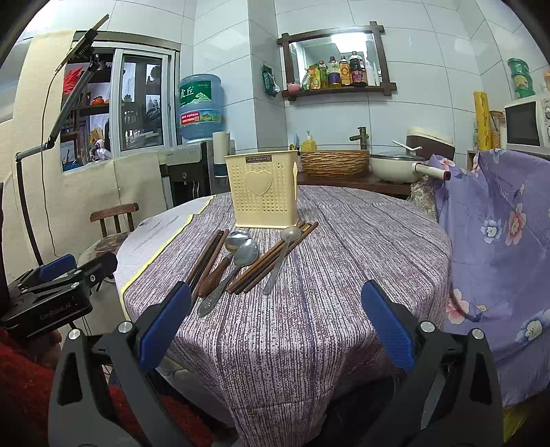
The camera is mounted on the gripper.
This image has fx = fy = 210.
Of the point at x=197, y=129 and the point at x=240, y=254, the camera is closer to the point at x=240, y=254.
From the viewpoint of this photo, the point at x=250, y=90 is 40 inches away.
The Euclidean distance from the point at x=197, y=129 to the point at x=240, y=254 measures 38 inches.
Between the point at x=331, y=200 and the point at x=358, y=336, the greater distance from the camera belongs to the point at x=331, y=200.
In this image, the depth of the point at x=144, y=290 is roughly 9 inches.
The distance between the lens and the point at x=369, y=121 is 45 inches.
